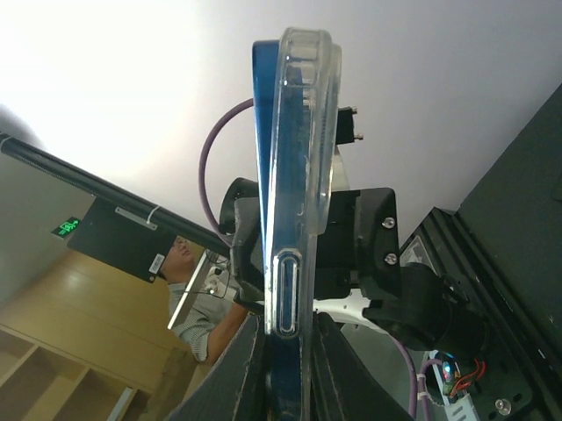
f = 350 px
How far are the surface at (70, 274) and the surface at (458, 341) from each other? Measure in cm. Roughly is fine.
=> 404
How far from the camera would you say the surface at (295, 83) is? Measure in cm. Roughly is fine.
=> 7
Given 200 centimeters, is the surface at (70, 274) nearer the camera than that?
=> No
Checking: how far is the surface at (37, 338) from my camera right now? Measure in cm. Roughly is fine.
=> 328
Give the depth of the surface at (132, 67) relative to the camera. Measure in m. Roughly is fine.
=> 0.62
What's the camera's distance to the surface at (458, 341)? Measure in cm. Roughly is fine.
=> 39
